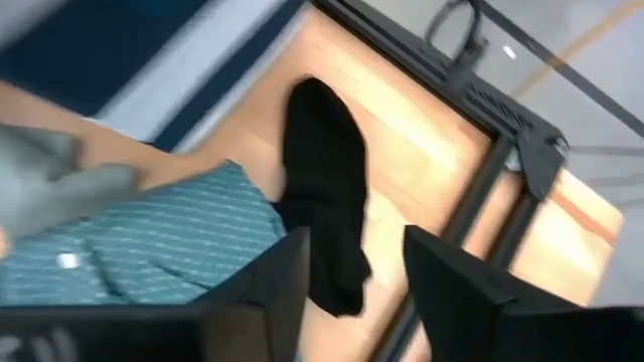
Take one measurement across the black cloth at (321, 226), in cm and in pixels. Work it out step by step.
Physical size: about 21.2 cm
Edges: (316, 79), (325, 310)
Size in the image = sqrt((325 - 316)^2 + (310 - 79)^2) = 231 px
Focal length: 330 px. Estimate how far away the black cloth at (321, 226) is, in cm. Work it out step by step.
Depth = focal length * physical size / size in the image = 330 * 21.2 / 231 = 30.3 cm
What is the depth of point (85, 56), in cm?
11.7
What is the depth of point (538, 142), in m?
0.357
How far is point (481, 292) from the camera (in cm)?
6.2
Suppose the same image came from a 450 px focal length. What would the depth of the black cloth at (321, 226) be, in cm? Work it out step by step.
Depth = focal length * physical size / size in the image = 450 * 21.2 / 231 = 41.3 cm
